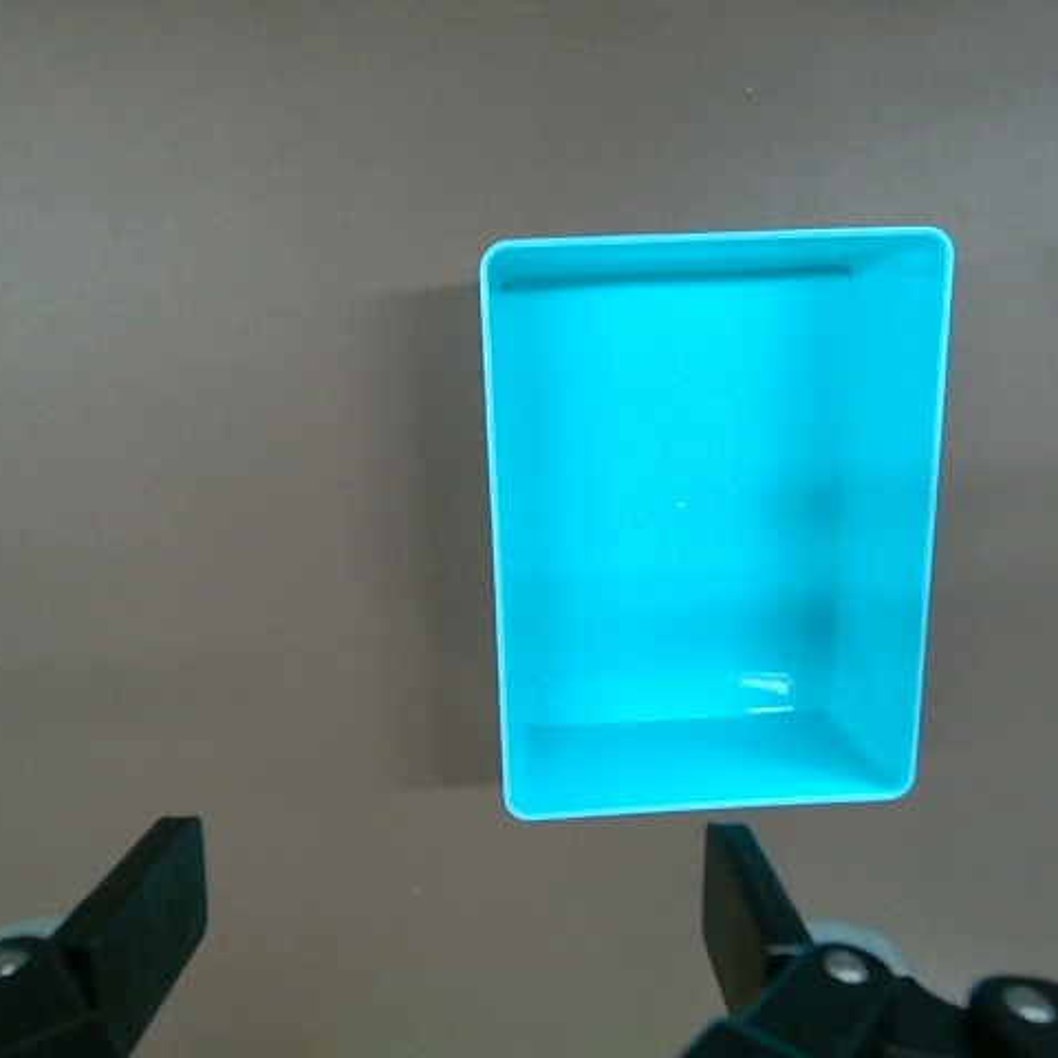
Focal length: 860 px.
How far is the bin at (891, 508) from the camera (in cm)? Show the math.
Actual size ≈ 25.7 cm
Edges: (492, 530), (935, 516)
Size in the image = √((935 − 492)² + (530 − 516)²) = 443 px
Distance = focal length × actual size ÷ size in the image = 860 × 25.7 ÷ 443 = 49.9 cm
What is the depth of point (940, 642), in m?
0.574
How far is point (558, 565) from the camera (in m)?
0.553
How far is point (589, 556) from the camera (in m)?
0.552
